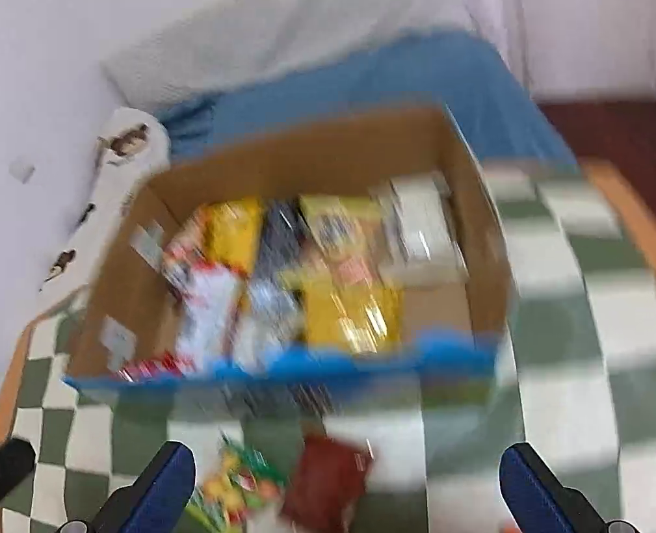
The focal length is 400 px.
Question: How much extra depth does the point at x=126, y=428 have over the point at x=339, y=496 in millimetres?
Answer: About 78 mm.

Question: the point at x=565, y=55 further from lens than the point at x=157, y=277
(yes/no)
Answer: Yes.

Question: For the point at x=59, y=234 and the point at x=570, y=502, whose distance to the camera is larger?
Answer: The point at x=59, y=234.

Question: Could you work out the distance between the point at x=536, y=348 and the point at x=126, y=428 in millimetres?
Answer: About 388 mm.

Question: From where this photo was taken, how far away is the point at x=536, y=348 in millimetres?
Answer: About 288 mm.

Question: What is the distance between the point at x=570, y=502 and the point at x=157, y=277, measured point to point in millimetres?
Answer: About 426 mm.

